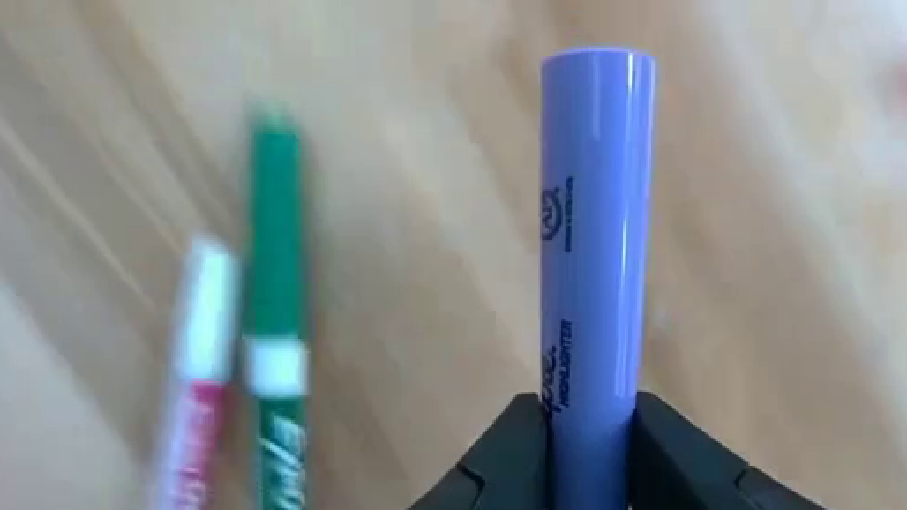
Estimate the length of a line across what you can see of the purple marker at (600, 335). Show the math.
Real span ~ 1.5 cm
Endpoints: (542, 335), (639, 336)
Span in the image = sqrt((639 - 542)**2 + (336 - 335)**2) = 97 px
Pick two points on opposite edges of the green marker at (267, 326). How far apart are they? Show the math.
Real span ~ 1.2 cm
Endpoints: (247, 326), (304, 326)
Span in the image = 304 - 247 = 57 px
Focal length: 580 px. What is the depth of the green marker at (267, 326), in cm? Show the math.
Distance = focal length * real span / span in the image = 580 * 1.2 / 57 = 12.2 cm
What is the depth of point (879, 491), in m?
0.151
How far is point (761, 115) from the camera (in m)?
0.138
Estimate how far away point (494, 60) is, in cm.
13.0
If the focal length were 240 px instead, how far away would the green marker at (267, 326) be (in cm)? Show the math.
Distance = focal length * real span / span in the image = 240 * 1.2 / 57 = 5.1 cm
